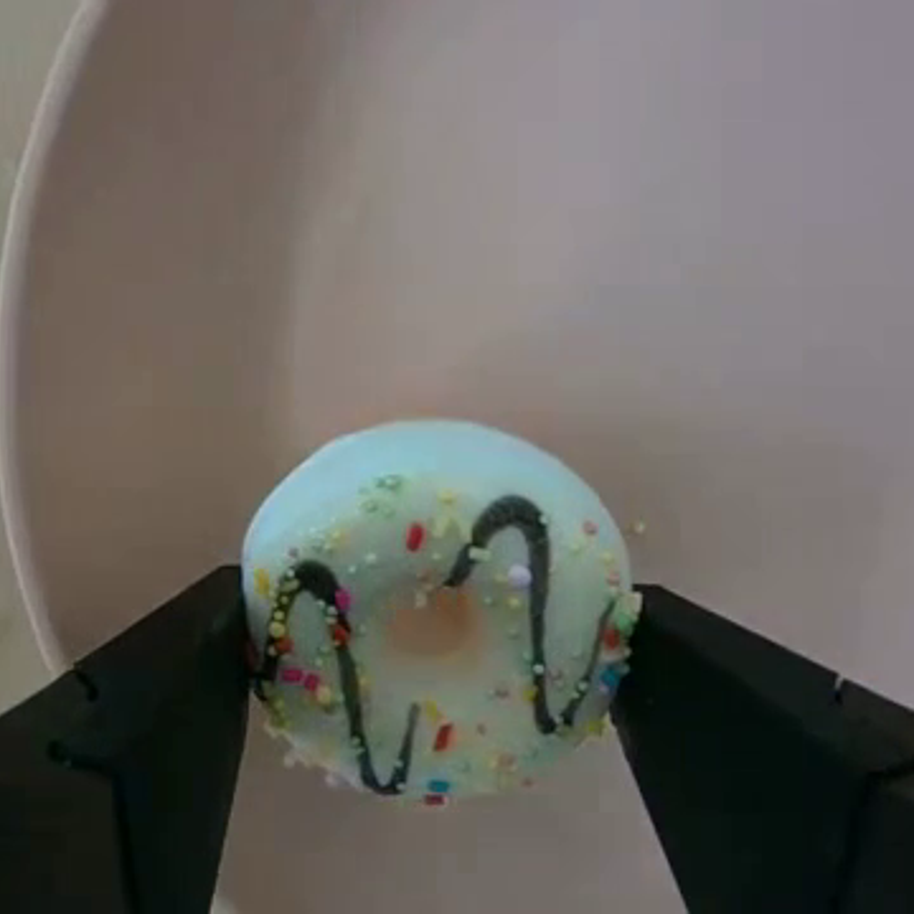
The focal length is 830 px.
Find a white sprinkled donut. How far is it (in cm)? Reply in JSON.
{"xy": [443, 605], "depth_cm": 8.3}
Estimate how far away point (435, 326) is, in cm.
10.9
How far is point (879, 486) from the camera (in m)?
0.118
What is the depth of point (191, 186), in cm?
9.6
